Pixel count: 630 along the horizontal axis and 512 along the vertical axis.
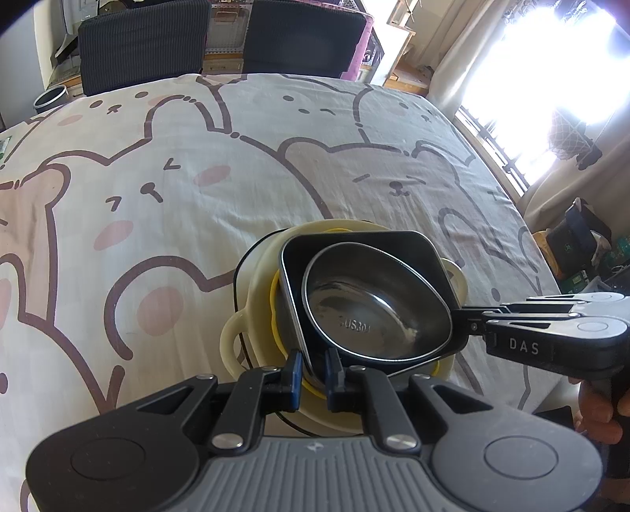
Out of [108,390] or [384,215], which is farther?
[384,215]

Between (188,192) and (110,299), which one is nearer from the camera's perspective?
(110,299)

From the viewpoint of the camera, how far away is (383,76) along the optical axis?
6.369ft

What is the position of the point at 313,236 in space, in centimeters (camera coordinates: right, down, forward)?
(0.0, -3.4, 19.2)

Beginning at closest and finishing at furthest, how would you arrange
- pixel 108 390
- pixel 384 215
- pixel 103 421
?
pixel 103 421, pixel 108 390, pixel 384 215

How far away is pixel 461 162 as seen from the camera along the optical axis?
498mm

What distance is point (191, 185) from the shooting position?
0.994 ft

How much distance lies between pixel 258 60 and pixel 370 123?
64.4 centimetres

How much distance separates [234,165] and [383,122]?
31.2 cm

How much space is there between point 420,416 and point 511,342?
0.109 m

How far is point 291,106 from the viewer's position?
424mm

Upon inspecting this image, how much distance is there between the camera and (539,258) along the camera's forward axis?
448mm

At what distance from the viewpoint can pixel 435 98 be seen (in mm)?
2143

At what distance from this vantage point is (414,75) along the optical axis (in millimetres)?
2132

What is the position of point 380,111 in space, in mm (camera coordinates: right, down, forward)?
(132, -350, 498)

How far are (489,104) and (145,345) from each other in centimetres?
311.8

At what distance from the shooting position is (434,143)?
49.9 cm
